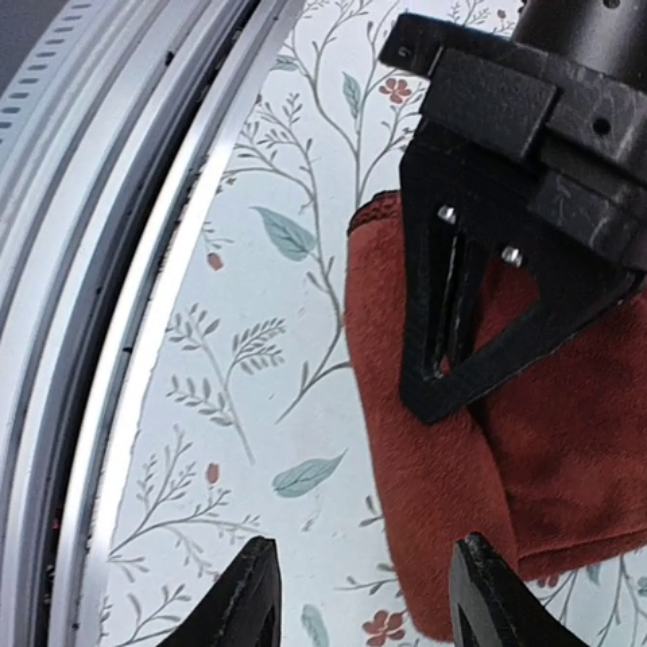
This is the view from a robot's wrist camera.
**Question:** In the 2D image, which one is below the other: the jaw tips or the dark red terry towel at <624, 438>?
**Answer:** The jaw tips.

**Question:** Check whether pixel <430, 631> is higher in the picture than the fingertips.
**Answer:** No.

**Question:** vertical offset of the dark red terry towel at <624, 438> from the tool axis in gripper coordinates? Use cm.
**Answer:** down: 2.5

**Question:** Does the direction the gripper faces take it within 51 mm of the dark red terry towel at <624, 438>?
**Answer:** No.

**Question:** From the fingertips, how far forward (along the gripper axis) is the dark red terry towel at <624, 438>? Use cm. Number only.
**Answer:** 6.3

